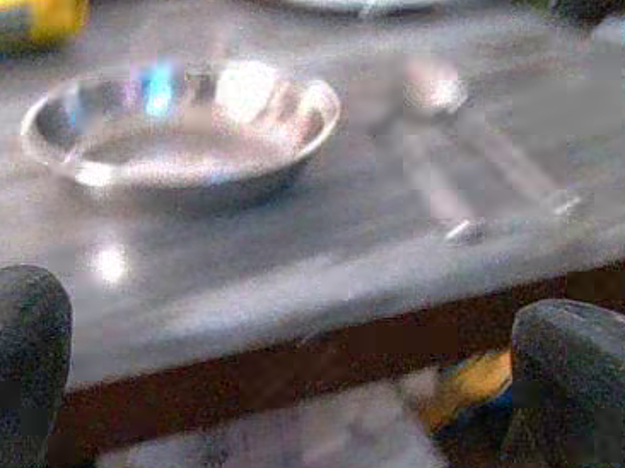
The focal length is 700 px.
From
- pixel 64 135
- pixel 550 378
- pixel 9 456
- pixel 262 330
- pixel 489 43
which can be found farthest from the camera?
pixel 489 43

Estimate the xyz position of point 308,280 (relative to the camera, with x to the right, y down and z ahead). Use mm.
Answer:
(-2, 20, 290)

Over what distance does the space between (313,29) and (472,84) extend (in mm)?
165

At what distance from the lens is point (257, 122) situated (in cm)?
39.1

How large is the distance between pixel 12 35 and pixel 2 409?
486 millimetres

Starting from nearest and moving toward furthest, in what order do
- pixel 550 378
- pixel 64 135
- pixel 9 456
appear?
pixel 9 456
pixel 550 378
pixel 64 135

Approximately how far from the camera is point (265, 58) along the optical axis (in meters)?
0.53

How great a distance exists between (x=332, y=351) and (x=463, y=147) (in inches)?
6.85

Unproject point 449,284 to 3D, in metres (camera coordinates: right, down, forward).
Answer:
(0.058, 0.022, 0.302)

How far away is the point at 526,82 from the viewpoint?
1.681 ft

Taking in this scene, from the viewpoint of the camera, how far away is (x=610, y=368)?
3.26 inches

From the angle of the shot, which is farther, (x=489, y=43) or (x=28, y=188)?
(x=489, y=43)

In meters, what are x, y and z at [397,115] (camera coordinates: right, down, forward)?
(0.051, -0.073, 0.443)

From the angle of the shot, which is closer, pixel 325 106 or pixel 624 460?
pixel 624 460

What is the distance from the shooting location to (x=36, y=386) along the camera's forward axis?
8.1 cm

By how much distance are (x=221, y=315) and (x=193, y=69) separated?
18.3 cm

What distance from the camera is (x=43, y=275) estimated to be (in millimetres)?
94

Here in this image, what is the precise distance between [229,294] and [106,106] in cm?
16.2

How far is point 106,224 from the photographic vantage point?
0.31 metres

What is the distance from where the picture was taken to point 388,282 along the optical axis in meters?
0.29

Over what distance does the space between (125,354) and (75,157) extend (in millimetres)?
143

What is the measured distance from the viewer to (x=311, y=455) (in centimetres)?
70.5
